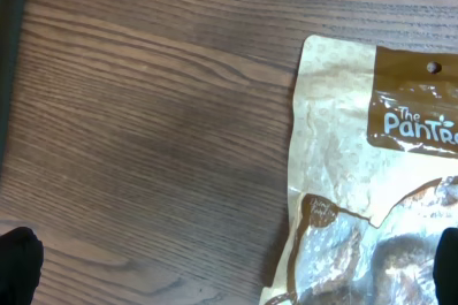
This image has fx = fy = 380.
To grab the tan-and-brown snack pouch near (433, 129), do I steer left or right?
right

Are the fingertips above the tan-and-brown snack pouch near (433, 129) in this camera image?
no

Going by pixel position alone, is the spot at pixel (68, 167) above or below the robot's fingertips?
above

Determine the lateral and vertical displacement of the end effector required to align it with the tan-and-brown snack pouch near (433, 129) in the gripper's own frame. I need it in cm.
right 11.4 cm, down 2.6 cm

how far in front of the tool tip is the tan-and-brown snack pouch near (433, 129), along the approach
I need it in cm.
11.4 cm

